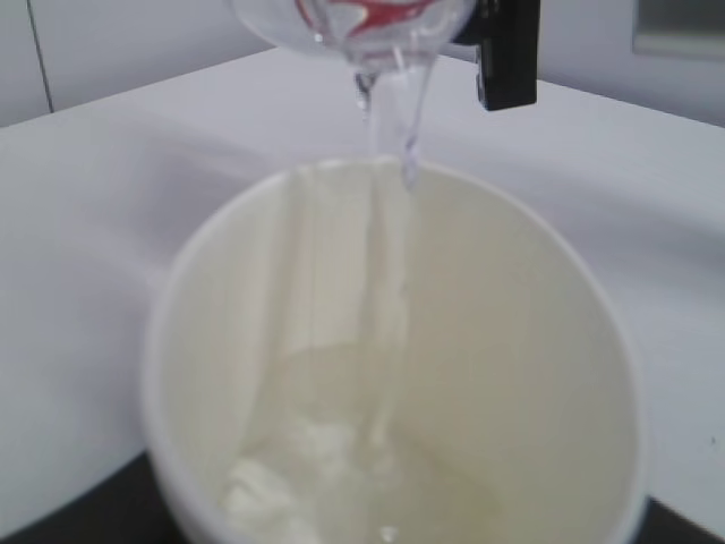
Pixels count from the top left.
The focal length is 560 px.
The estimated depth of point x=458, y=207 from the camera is 11 cm.
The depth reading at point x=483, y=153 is 41 cm.
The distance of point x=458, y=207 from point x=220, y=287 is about 5 cm.
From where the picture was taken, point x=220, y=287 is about 10 cm away.
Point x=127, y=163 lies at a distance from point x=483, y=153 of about 24 cm.
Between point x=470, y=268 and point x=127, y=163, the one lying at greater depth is point x=127, y=163.
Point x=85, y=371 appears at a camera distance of 20 cm.
